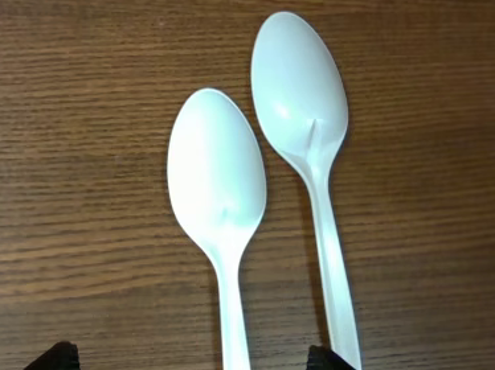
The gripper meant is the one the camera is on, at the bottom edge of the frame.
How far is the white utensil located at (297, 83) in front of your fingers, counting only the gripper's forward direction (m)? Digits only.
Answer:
0.098
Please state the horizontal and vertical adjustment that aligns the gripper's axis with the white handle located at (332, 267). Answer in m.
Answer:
0.056 to the right and 0.022 down
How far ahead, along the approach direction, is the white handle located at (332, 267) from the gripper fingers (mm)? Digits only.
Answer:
74
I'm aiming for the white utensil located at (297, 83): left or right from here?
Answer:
right
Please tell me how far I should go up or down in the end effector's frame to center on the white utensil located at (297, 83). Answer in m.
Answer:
0.046 up
